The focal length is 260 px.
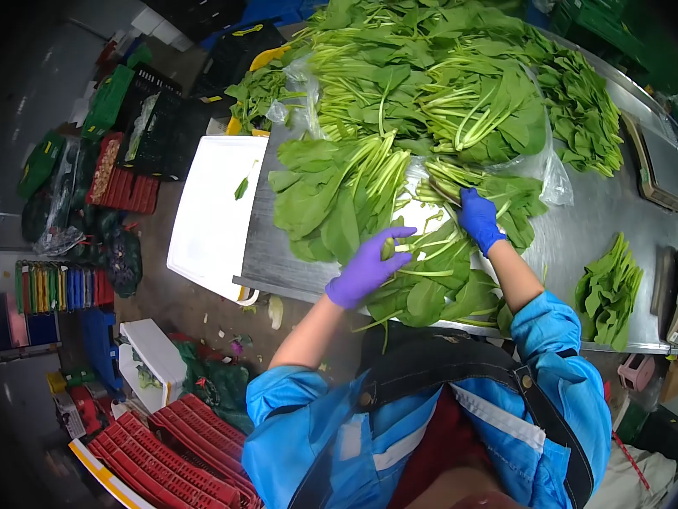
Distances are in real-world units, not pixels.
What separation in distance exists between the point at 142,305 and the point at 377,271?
7.705ft

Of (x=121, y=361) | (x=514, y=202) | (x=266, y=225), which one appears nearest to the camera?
(x=514, y=202)

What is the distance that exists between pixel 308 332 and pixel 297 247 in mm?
283

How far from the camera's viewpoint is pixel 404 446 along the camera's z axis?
0.556ft

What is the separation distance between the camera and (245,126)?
39.24 inches

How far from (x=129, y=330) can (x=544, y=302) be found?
1816 millimetres

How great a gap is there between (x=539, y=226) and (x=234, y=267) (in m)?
0.928

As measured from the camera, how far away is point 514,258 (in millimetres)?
366

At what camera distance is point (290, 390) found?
0.290m

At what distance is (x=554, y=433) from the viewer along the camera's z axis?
129 millimetres

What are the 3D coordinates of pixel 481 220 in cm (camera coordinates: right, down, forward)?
(26.0, -6.5, 42.6)

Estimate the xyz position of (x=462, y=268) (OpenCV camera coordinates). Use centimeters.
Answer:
(25.3, 2.7, 49.5)

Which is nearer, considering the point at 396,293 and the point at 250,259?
the point at 396,293

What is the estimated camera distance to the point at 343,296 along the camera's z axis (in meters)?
0.364

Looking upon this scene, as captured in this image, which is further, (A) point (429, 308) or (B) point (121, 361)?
(B) point (121, 361)

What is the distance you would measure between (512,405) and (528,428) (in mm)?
56

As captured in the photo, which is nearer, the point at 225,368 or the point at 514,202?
the point at 514,202

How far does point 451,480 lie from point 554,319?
24.0cm

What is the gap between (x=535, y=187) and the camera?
0.454 m

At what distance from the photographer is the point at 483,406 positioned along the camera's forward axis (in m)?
0.172

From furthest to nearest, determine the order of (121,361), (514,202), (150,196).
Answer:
(150,196) > (121,361) > (514,202)

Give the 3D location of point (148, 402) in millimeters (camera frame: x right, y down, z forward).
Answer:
(-1273, 942, 1166)

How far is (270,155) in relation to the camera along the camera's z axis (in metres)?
0.673
